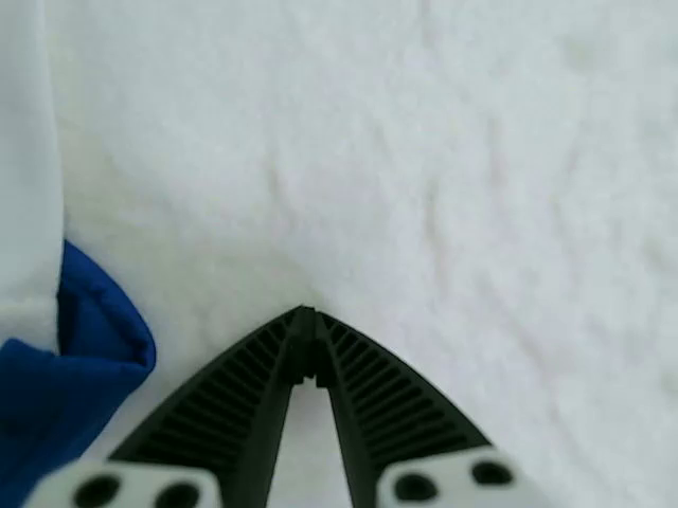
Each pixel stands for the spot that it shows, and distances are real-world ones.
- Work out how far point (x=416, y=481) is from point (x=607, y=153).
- 90 mm.
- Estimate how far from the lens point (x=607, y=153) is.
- 117 mm.
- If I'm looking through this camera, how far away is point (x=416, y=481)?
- 75 mm.
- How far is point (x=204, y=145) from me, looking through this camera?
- 119 mm.
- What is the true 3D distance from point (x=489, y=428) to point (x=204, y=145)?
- 103 mm.
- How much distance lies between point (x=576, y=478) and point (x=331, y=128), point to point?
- 112 mm.
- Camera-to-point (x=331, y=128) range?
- 118 mm.
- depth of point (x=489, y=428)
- 126 mm.
